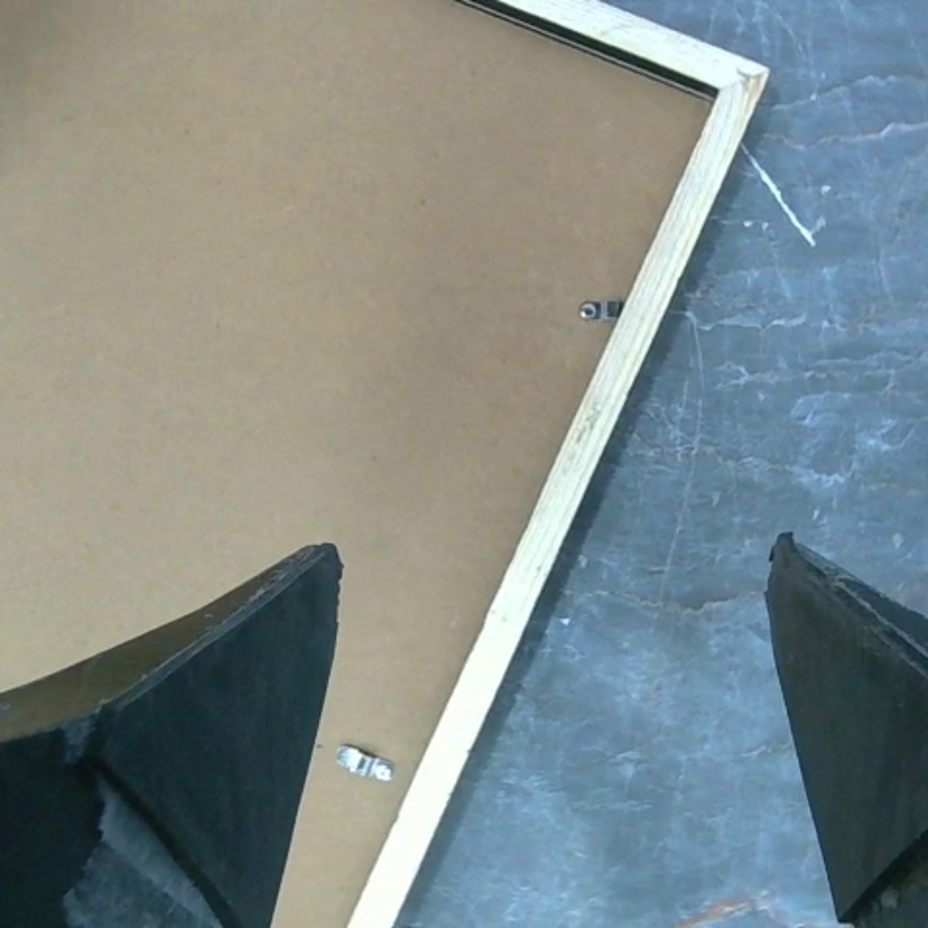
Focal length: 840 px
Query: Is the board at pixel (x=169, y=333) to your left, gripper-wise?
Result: yes
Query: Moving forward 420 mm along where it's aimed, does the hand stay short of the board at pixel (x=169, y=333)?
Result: no
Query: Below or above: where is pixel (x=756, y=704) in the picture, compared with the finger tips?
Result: below
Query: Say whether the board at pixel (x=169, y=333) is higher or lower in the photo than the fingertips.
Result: higher
